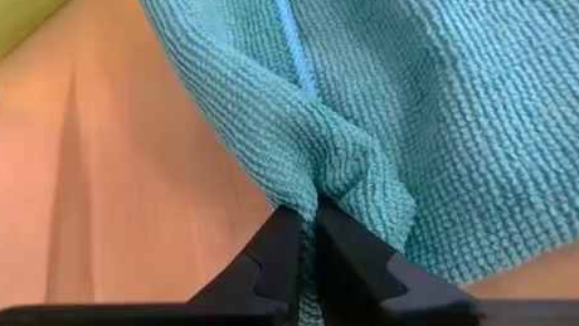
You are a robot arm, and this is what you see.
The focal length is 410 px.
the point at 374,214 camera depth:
4.0 inches.
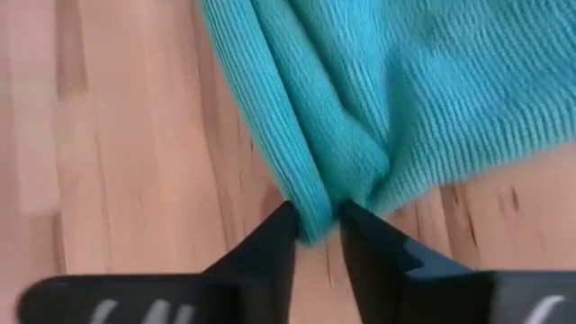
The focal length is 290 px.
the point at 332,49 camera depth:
4.2 inches.
